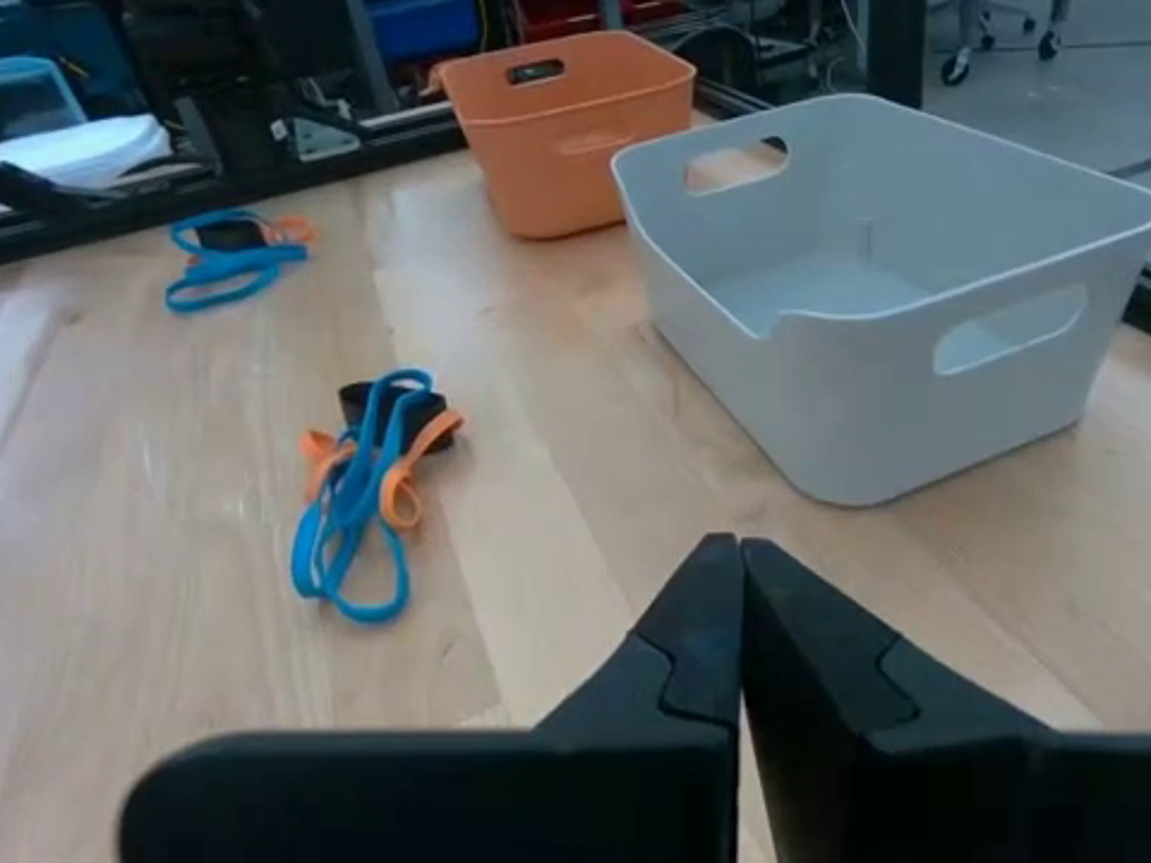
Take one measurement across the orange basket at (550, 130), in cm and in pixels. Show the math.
True span ~ 12.8 cm
Edges: (476, 155), (689, 108)
Span in pixels = sqrt((689 - 476)**2 + (155 - 108)**2) = 218 px
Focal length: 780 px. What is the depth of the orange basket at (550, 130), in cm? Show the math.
Distance = focal length * true span / span in pixels = 780 * 12.8 / 218 = 45.8 cm
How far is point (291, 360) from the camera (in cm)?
40.8
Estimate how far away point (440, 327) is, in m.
0.418
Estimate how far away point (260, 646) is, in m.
0.255
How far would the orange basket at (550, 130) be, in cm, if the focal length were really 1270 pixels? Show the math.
Distance = focal length * true span / span in pixels = 1270 * 12.8 / 218 = 74.6 cm
